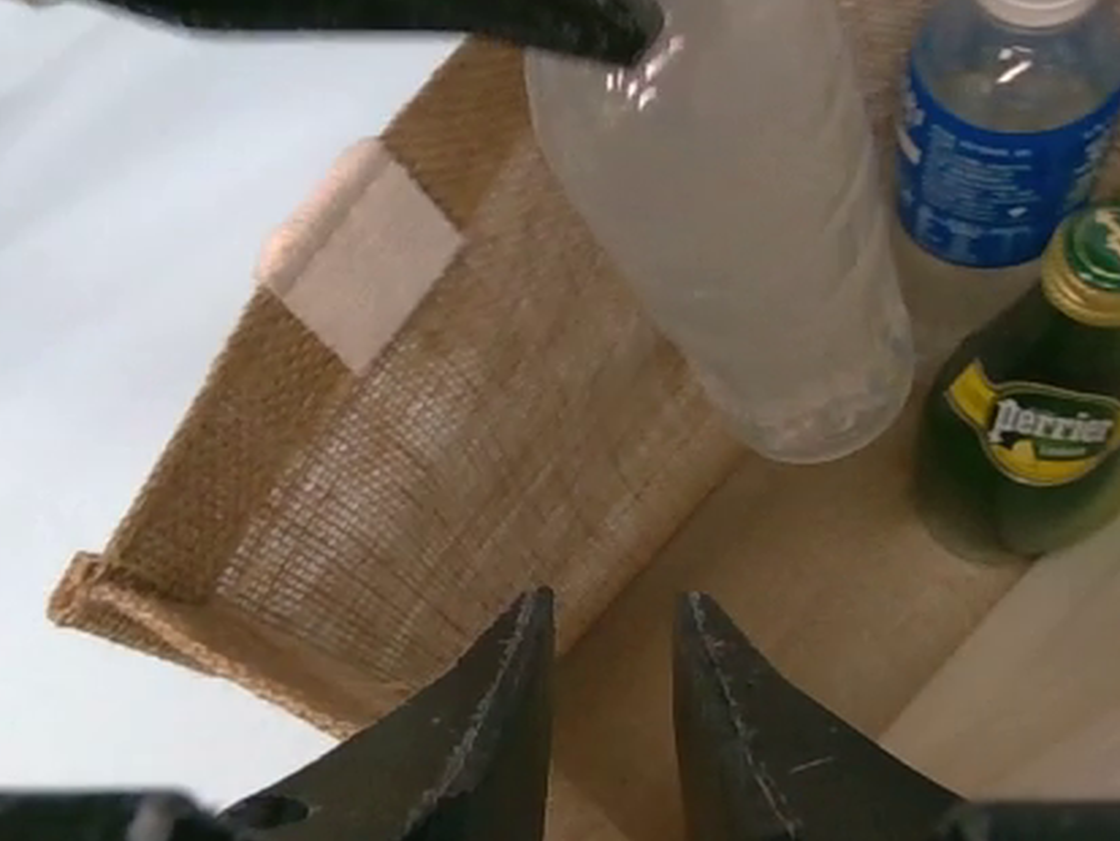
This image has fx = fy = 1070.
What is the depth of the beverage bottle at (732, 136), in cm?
21.0
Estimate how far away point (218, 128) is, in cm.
54.5
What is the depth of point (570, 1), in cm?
16.1
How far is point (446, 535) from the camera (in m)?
0.280
